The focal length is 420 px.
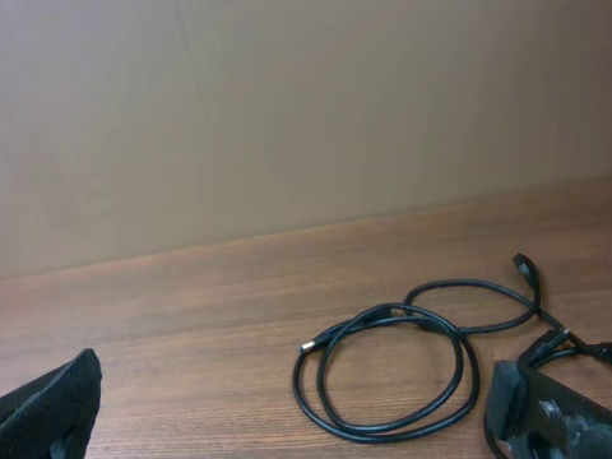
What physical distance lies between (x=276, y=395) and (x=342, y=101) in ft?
1.293

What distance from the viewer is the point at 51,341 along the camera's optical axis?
0.508 m

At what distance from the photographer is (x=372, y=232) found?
0.581 metres

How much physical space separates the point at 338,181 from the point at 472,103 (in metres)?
0.211

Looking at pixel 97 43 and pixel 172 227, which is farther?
pixel 172 227

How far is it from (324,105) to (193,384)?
39.2cm

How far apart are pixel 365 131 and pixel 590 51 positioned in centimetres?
29.4

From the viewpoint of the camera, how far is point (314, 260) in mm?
545

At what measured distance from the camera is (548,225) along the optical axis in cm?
49.3

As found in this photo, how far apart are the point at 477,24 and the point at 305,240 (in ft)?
1.173

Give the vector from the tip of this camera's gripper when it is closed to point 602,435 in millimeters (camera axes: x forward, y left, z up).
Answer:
(-31, -47, 3)

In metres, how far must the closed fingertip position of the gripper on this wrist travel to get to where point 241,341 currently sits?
0.345

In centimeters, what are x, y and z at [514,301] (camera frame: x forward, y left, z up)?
(38.6, -19.4, -6.7)

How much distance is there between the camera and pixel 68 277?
26.82 inches

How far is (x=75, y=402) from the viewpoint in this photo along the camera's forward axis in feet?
0.275

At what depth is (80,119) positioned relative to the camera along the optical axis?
613 mm

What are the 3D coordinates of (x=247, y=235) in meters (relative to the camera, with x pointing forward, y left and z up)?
(0.673, 0.094, -0.009)

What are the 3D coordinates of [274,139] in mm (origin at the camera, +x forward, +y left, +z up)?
(602, 46, 131)

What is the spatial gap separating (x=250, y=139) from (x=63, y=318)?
35.7 centimetres

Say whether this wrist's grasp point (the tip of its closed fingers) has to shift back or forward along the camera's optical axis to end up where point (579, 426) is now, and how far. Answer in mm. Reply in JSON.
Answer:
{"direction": "back", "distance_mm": 26}

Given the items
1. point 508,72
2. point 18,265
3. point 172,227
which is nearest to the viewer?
point 508,72

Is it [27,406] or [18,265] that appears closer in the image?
[27,406]

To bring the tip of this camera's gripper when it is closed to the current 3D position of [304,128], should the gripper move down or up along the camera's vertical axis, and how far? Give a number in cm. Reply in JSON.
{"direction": "up", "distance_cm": 17.9}

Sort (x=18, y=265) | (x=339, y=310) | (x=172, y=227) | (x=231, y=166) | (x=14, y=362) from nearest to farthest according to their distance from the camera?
(x=339, y=310) → (x=14, y=362) → (x=231, y=166) → (x=172, y=227) → (x=18, y=265)

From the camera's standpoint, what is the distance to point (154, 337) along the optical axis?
0.466m

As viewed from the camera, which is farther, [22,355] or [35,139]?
[35,139]

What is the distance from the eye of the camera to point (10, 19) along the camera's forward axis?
56.0 cm
